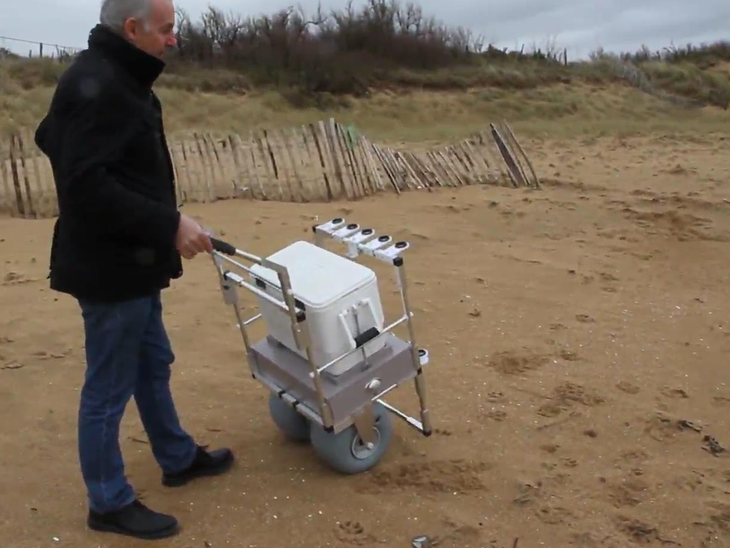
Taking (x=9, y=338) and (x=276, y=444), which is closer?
(x=276, y=444)

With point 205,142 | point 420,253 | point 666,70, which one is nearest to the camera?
point 420,253

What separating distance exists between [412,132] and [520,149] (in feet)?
31.2

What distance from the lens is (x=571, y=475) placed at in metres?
3.21

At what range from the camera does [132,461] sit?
330 centimetres

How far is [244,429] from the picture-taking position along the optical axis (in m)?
3.58

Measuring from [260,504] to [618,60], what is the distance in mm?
29218

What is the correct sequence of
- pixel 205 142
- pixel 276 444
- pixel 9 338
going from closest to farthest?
pixel 276 444 < pixel 9 338 < pixel 205 142

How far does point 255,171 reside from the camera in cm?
898

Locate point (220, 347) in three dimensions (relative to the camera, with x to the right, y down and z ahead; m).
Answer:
(-0.81, 0.41, 4.59)

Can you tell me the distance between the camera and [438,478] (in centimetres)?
315

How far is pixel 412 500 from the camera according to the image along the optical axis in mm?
2991

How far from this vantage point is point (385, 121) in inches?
856

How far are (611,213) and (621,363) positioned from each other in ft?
13.0

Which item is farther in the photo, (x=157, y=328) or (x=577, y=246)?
(x=577, y=246)

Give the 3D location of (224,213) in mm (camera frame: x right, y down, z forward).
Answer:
(-1413, -604, 8236)

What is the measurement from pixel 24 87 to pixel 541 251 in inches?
690

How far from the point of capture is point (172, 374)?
13.7 feet

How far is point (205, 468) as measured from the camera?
3.15 metres

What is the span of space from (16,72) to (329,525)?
2125cm

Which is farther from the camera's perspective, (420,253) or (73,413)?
(420,253)

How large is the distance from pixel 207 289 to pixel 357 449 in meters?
2.79

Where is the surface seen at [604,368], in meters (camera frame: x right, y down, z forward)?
(1.19, 0.47, 4.30)
